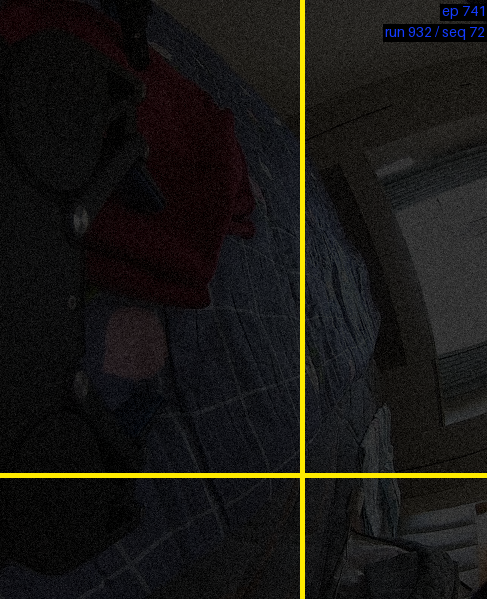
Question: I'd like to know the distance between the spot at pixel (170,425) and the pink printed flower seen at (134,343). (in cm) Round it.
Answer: 5

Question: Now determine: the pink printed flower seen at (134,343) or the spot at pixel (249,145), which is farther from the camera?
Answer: spot at pixel (249,145)

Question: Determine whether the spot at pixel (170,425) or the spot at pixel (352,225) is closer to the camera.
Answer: spot at pixel (170,425)

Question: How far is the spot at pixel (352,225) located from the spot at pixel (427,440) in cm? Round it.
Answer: 156

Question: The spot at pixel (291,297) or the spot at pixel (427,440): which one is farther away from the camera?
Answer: spot at pixel (427,440)

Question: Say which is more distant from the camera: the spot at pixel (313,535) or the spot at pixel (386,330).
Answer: spot at pixel (386,330)

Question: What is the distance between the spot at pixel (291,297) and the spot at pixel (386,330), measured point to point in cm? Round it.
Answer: 157

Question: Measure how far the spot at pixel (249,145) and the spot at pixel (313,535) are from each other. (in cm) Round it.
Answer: 67

